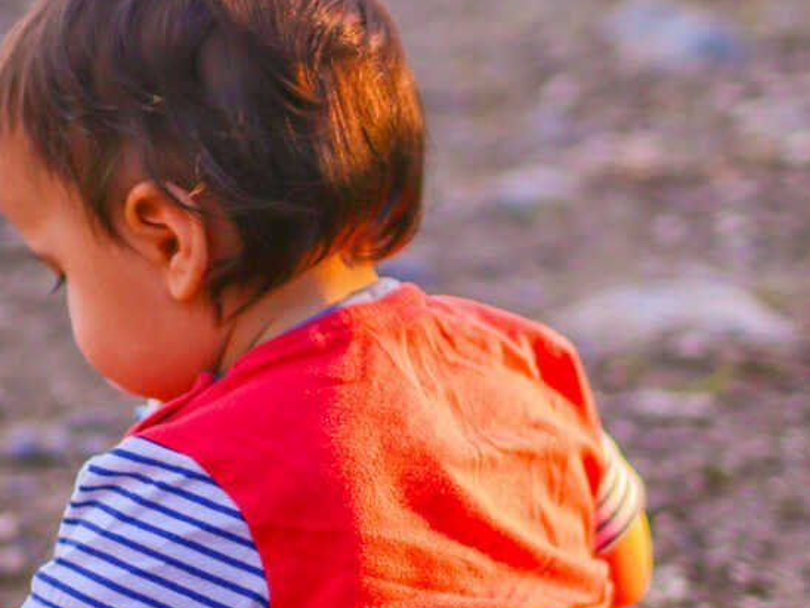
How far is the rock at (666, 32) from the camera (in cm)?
469.1
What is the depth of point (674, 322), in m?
3.482
